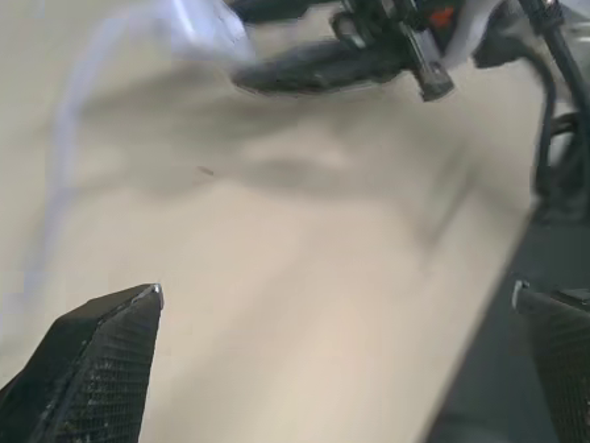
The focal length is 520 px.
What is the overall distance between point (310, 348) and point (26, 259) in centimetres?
12.2

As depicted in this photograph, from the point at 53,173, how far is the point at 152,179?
4.2cm

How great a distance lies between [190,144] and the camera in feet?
0.857

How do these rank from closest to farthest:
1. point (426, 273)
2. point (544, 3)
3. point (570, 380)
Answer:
point (570, 380)
point (544, 3)
point (426, 273)

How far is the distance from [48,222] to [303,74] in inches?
4.95

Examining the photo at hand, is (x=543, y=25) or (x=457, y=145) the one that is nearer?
(x=543, y=25)

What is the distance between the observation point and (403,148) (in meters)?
0.352

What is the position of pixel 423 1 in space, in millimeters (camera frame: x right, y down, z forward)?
(55, -93, 225)

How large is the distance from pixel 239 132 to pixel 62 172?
0.320 ft

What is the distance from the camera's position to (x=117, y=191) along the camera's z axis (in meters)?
0.226

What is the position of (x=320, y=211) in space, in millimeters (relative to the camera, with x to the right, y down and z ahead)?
(14, -5, 284)

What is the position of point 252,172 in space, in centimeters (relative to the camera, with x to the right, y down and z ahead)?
(-2.2, -2.5, 27.3)

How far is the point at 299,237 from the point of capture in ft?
0.875

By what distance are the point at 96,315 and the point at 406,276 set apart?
232mm

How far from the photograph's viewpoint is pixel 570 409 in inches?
3.17

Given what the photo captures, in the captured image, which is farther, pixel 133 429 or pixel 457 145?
pixel 457 145

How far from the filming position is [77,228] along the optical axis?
20.7cm

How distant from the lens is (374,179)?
0.321 meters

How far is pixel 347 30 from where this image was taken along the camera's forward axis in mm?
245

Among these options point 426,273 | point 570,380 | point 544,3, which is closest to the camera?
point 570,380

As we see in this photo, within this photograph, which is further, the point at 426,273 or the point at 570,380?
the point at 426,273

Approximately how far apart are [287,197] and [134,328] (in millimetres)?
194

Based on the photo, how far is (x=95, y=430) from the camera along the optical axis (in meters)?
0.068
